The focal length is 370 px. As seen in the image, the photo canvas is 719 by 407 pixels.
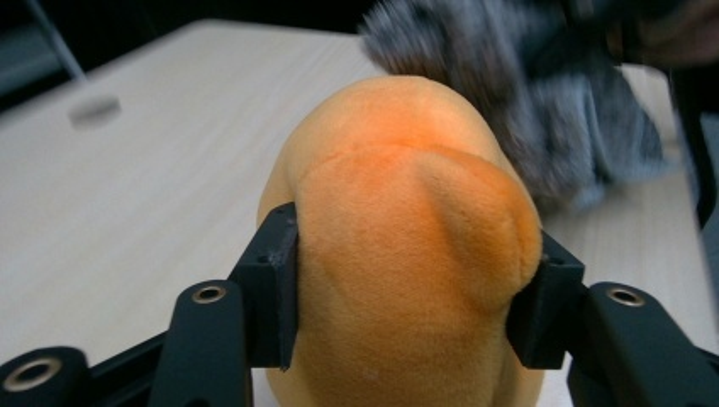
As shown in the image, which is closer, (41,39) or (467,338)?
(467,338)

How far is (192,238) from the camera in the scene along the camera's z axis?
241mm

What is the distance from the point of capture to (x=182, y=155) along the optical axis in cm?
31.0

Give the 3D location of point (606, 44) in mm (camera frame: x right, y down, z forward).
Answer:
(96, -61, 141)

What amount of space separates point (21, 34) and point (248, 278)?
2.026 meters

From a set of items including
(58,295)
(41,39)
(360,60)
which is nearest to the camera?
(58,295)

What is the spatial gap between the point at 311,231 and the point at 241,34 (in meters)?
0.507

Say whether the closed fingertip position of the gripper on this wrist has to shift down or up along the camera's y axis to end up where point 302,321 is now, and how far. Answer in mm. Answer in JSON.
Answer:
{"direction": "down", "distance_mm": 20}

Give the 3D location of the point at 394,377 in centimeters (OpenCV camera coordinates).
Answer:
(0.7, 3.6, 7.5)

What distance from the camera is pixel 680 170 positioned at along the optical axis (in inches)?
9.87

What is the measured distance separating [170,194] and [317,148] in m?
0.225

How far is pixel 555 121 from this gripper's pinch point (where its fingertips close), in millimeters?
75

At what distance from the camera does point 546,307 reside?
74mm

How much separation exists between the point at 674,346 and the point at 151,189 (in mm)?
307

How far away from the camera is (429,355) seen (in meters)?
0.074

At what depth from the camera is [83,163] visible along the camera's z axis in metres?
0.313

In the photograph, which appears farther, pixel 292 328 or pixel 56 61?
pixel 56 61

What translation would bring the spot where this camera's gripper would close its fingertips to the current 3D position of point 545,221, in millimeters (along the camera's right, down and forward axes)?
(106, 5, 115)

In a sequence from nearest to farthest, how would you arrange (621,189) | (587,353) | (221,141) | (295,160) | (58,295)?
(587,353) < (295,160) < (58,295) < (621,189) < (221,141)

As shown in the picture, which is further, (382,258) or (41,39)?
(41,39)

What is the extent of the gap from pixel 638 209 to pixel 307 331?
0.239 meters

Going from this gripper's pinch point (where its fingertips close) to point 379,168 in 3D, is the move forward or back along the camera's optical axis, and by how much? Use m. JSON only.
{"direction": "back", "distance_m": 0.034}

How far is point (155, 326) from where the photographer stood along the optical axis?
19.7cm

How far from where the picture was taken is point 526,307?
0.253 ft

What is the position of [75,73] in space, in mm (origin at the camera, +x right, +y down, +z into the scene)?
(-1242, -569, 1601)

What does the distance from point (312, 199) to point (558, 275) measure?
54 mm

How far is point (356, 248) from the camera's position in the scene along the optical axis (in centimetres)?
7.6
